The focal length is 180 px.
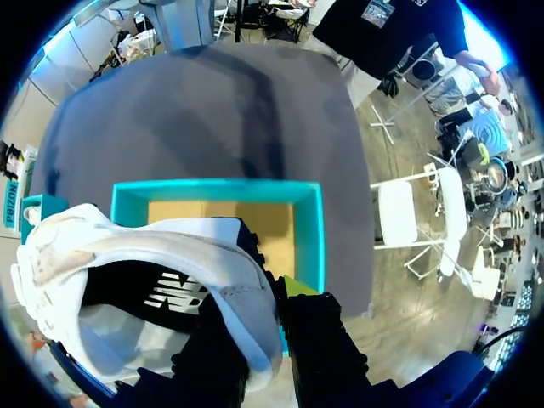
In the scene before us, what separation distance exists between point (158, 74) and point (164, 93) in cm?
14.1

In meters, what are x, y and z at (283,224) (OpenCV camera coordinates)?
(0.030, 0.038, 0.411)

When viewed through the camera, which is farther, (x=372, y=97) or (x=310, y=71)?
(x=372, y=97)

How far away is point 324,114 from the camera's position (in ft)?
1.565

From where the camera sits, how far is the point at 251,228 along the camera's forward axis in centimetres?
39.9

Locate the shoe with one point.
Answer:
(128, 264)

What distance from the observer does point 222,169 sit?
1.349 feet

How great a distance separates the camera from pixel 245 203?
0.405 meters

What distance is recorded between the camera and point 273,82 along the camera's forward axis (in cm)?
47.0

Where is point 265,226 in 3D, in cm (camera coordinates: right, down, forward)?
(-1.1, 4.1, 40.5)

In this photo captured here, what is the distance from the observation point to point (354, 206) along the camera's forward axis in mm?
447

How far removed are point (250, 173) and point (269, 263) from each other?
214 mm

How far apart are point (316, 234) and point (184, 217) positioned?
289 millimetres

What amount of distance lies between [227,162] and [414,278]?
6.734 ft

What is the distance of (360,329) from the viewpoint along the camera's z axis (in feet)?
3.932

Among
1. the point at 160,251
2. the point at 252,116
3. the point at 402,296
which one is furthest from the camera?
the point at 402,296

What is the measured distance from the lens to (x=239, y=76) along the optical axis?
0.457 metres

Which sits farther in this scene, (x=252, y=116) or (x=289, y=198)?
(x=252, y=116)
